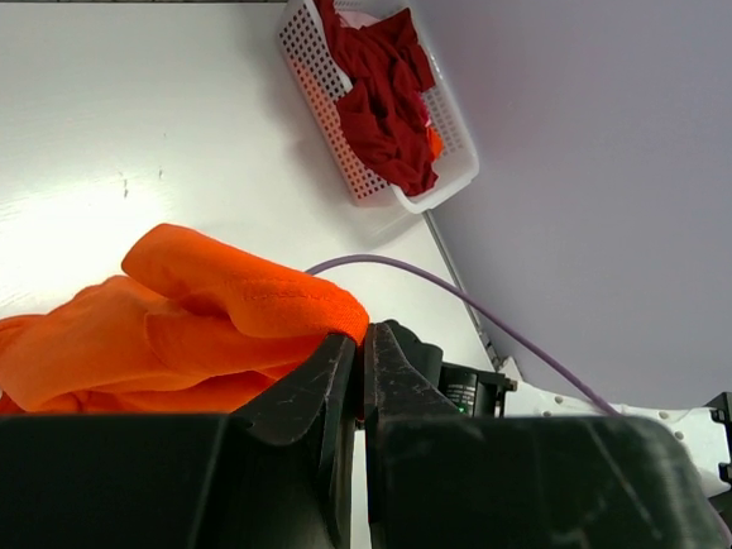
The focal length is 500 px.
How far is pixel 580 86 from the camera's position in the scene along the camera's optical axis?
0.70 metres

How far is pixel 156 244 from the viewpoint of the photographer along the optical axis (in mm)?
189

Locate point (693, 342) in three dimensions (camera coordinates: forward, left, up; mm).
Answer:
(744, -507, -105)

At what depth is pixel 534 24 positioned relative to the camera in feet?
2.30

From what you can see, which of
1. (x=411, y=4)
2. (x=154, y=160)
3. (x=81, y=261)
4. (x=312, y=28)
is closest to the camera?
(x=81, y=261)

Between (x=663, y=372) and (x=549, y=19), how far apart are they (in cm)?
57.8

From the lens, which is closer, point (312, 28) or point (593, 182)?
point (312, 28)

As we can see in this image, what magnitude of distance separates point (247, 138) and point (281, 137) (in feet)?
0.18

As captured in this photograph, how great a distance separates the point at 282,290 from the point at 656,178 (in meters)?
0.70

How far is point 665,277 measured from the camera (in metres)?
0.73

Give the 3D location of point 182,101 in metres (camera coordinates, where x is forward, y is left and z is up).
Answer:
(0.563, 0.207, 0.195)

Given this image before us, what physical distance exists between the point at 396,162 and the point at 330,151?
124mm

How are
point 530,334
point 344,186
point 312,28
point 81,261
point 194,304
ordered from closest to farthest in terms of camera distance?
1. point 194,304
2. point 81,261
3. point 312,28
4. point 344,186
5. point 530,334

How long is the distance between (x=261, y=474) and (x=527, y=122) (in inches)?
31.57

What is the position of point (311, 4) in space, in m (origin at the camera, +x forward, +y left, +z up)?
(0.601, 0.066, 0.328)

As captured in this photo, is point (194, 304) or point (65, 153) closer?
point (194, 304)

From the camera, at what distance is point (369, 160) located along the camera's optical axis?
62.0 cm

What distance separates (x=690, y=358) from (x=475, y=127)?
1.650 feet

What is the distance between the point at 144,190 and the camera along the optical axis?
1.666 ft

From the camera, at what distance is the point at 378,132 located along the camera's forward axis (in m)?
0.62

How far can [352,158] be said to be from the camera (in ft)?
2.25

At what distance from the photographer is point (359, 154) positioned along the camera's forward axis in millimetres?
622

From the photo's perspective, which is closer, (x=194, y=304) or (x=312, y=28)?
(x=194, y=304)
